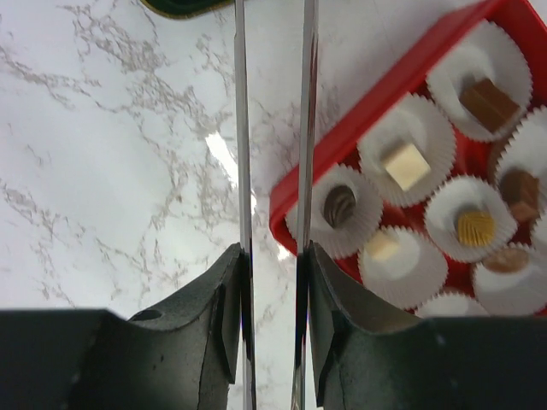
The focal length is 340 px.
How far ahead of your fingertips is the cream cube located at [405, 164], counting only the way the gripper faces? Approximately 10.5 centimeters.
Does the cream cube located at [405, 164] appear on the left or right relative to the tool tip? Going by the photo, right.
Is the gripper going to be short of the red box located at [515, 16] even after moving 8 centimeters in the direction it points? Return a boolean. True
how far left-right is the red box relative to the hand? From here, 13.7 centimeters right.
